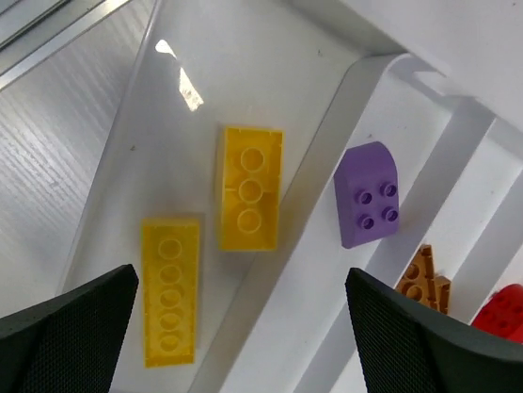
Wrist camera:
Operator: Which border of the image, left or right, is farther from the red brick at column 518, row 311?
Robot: left
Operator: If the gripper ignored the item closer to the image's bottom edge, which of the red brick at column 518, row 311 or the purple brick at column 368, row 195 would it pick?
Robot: the purple brick
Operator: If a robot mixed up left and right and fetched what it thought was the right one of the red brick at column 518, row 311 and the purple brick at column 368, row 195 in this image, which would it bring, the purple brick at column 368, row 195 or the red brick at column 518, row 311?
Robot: the purple brick
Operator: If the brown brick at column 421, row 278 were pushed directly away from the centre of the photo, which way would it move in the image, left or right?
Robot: right
